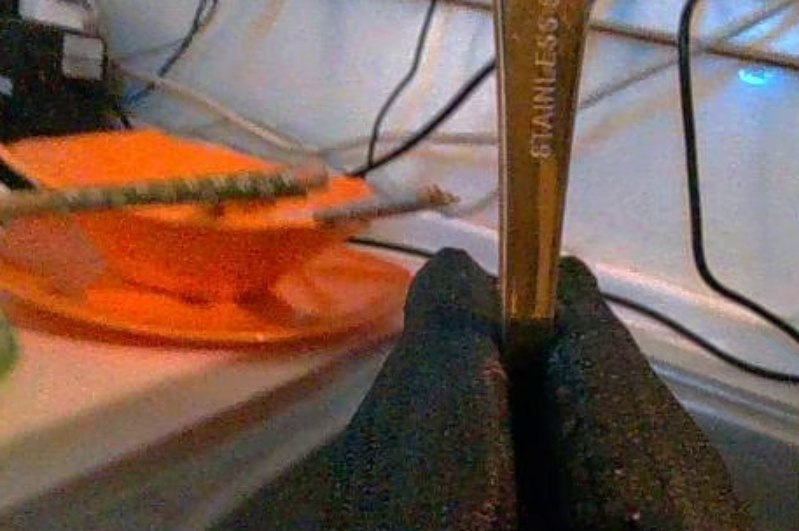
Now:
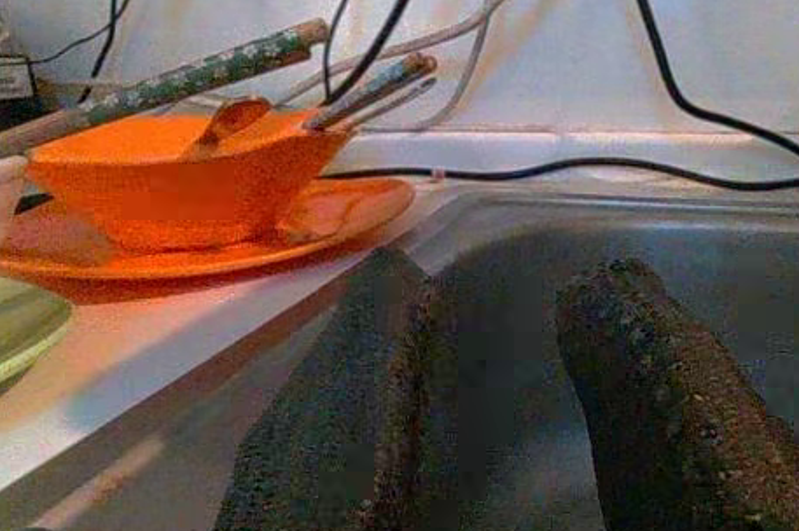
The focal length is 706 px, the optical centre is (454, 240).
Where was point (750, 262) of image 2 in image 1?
[732, 457]
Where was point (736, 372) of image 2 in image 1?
on the gripper
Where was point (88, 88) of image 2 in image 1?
[152, 84]
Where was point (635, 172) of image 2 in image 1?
[644, 318]
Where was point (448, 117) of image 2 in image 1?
[482, 210]
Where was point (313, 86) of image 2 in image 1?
[360, 145]
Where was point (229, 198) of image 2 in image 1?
[230, 259]
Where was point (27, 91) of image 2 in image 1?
[95, 73]
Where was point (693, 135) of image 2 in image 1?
[713, 302]
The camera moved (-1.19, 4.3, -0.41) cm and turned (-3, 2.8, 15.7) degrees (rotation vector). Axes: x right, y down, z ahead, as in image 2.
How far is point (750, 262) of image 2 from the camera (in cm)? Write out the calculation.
Same point in image 1: (732, 457)
Lens distortion: small
With the camera's turn undone = (732, 457) rotated by (3, -2.8, -15.7) degrees = (732, 338)
Shift in y = 338 - 262 = 76 px
Pixels from centre = 338 - 240 = 98 px
Depth = (focal length * move down - pixels from centre * move ahead) / shift = (706 * 4.3 - 98 * (-0.41)) / 76 = (3035.8 - (-40.18)) / 76 = 3075.98 / 76 = 40.5 cm
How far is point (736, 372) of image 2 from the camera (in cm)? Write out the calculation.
Same point in image 1: it moves with the camera, so can't triangulate
Depth: about 7.4 cm
